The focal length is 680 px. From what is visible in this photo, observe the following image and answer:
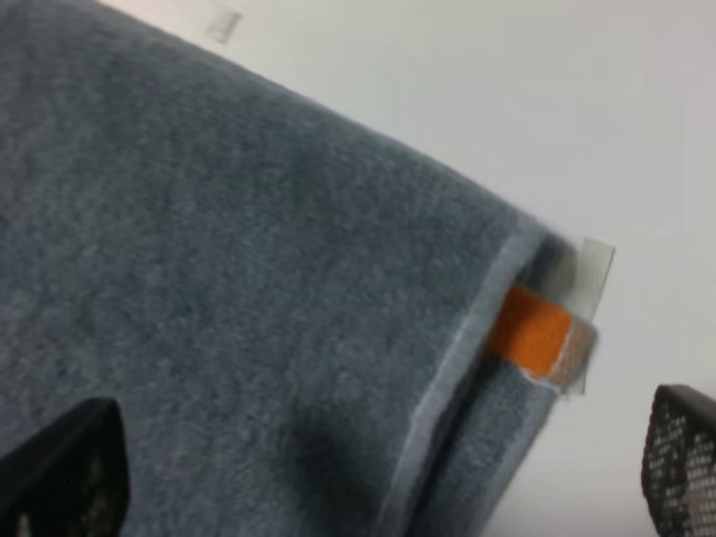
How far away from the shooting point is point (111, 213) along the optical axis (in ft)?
0.549

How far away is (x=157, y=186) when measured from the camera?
165mm

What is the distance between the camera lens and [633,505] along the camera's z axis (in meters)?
0.168

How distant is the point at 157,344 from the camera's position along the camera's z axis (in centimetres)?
16.8

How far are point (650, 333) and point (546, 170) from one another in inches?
1.85

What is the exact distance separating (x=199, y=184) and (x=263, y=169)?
0.018 metres

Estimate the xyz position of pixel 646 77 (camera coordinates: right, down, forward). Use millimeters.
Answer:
(69, -46, 166)

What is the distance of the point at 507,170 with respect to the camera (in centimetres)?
16.9

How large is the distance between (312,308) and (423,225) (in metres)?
0.036

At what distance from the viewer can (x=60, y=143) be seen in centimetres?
16.7

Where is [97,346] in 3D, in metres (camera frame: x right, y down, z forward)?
(-0.065, 0.019, 0.170)

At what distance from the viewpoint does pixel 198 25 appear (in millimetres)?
175

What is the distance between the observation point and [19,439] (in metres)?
0.173

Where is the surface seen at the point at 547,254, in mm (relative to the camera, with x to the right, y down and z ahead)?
(46, -4, 167)

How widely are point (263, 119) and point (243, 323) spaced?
49mm

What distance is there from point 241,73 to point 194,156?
0.085 feet

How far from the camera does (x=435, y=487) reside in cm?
16.6
